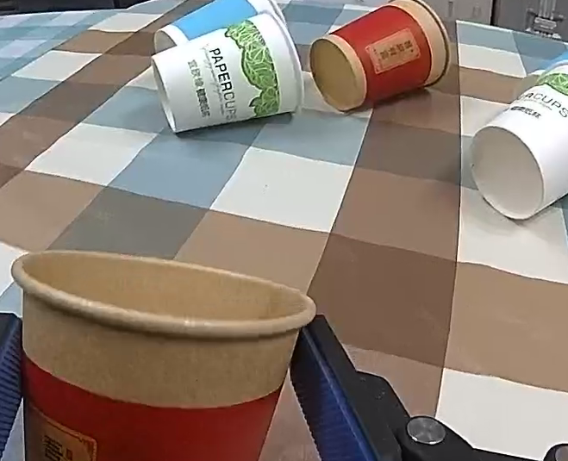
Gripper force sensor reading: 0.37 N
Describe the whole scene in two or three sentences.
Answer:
A gripper holds a red and brown paper cup upright in the foreground. Beyond it, several more paper cups lie on their sides on a checkered cloth, including another red and brown one and white ones with green print.
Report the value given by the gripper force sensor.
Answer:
0.37 N
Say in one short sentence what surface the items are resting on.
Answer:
They are on a table covered with a checkered cloth in brown, white and blue-grey.
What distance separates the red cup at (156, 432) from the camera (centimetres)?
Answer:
~8.9 cm
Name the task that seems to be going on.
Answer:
Picking up paper cups, perhaps to stack them
